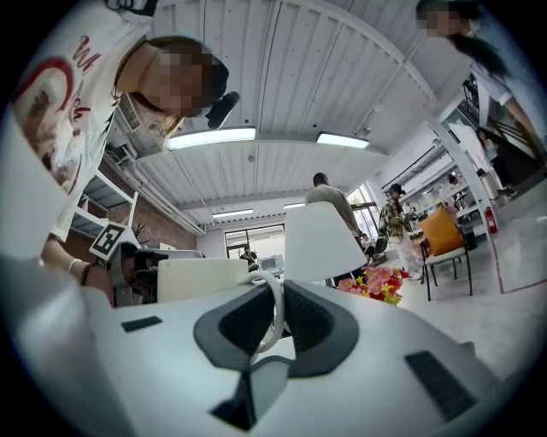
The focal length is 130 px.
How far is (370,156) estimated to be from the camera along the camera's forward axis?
2972 millimetres

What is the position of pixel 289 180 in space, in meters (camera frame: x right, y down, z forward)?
(0.319, -1.030, 3.454)

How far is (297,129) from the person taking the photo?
2006mm

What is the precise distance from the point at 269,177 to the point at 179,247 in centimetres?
336.1

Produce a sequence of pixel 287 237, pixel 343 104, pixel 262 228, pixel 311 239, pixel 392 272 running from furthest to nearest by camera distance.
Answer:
1. pixel 262 228
2. pixel 343 104
3. pixel 287 237
4. pixel 311 239
5. pixel 392 272

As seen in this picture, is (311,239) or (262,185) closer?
(311,239)

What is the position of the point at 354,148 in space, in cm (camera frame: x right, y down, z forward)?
(186.2, -168.4, 265.6)

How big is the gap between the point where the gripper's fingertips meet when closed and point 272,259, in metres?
2.264

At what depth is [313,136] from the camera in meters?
2.170

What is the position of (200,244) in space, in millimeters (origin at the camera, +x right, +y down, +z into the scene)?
(-3050, 1053, 4606)

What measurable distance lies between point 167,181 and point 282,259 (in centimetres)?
299.7

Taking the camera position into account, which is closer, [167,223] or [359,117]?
[359,117]

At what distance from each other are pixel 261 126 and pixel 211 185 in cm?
184.8

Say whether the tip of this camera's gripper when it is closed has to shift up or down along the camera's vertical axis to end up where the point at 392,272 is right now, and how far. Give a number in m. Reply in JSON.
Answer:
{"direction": "down", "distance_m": 0.040}

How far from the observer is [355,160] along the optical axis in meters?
3.092

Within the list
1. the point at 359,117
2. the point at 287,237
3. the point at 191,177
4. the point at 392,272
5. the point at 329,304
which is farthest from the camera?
the point at 191,177

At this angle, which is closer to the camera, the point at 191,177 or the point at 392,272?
the point at 392,272

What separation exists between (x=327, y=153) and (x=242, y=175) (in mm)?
2056

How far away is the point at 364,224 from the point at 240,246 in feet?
20.103

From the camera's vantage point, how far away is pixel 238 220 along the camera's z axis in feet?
16.755

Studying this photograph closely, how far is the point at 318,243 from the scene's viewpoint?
25.7 cm

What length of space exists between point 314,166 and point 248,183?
1761 millimetres

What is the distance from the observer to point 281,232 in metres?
5.348

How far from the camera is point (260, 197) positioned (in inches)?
148.68

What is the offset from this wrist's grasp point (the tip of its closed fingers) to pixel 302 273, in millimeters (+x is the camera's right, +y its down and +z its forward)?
(58, 60, 142)

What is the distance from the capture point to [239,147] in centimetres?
212.9

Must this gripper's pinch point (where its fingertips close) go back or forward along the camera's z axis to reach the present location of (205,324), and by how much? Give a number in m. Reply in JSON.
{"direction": "back", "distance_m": 0.050}
